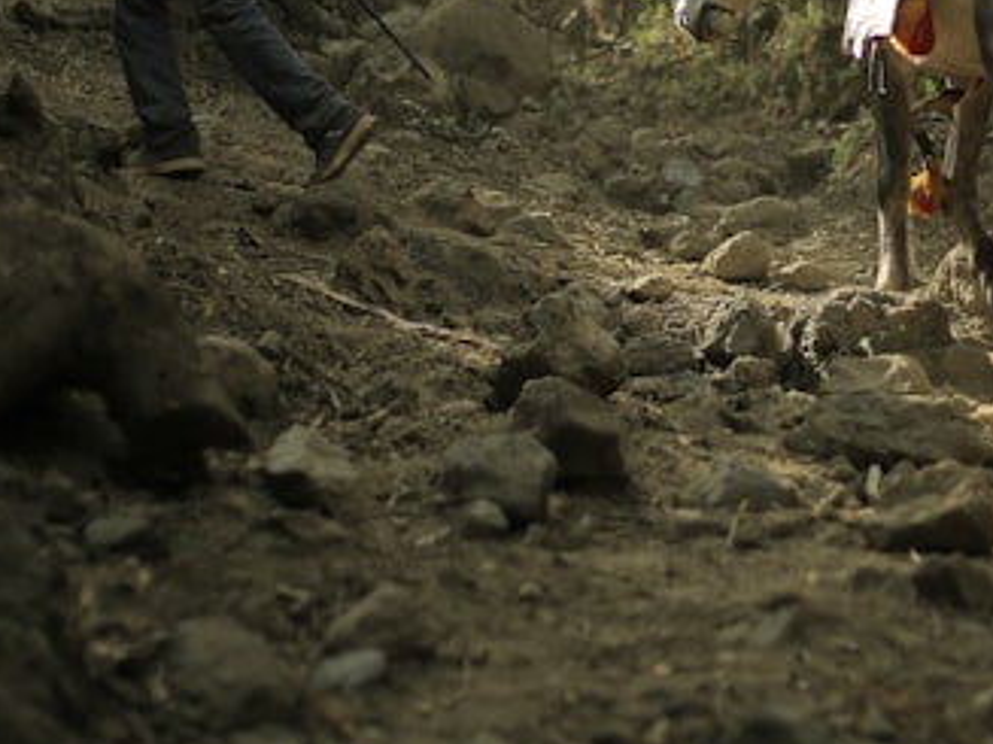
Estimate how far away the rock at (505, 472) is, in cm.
509.0
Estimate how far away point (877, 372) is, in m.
6.545
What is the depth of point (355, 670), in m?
4.094
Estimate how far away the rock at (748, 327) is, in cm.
687.1
